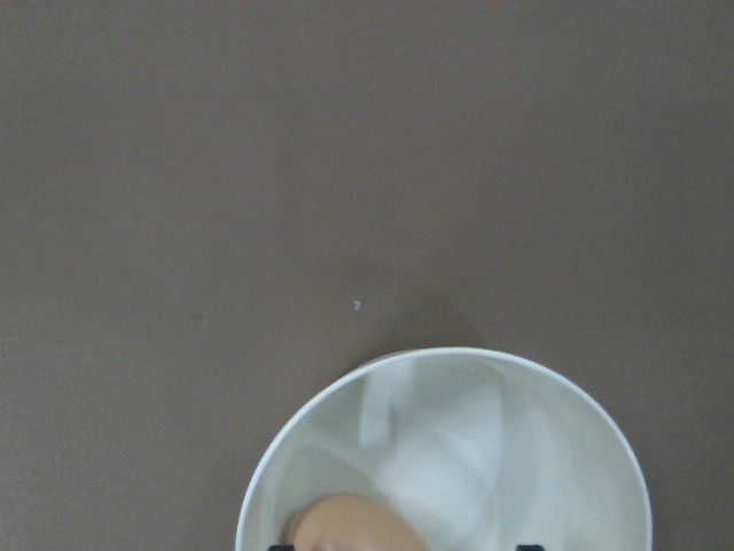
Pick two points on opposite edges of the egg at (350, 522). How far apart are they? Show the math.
Actual size ≈ 4.4 cm
Endpoints: (288, 522), (407, 522)
Size in the image = 407 − 288 = 119 px
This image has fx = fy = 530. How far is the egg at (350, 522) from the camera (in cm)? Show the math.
Distance = focal length × actual size / size in the image = 530 × 4.4 / 119 = 19.6 cm
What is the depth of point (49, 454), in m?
0.189
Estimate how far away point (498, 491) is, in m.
0.200
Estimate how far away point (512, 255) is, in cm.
19.1
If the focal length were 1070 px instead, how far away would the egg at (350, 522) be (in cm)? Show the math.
Distance = focal length × actual size / size in the image = 1070 × 4.4 / 119 = 39.6 cm
